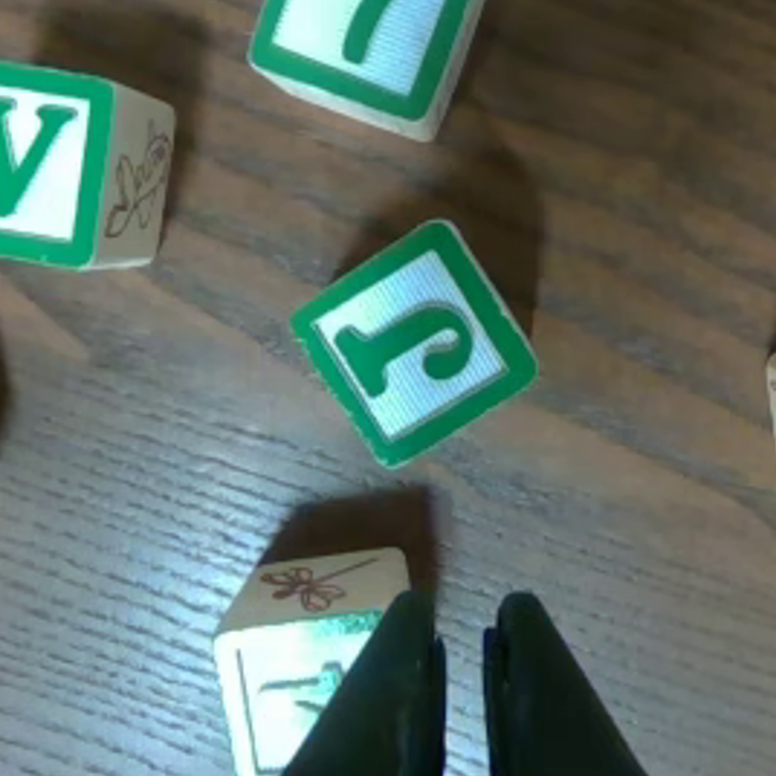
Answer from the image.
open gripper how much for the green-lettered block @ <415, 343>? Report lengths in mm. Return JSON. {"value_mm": 30}
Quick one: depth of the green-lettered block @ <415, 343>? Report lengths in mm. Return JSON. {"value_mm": 148}
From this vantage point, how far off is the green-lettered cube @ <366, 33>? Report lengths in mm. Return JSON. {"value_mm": 145}
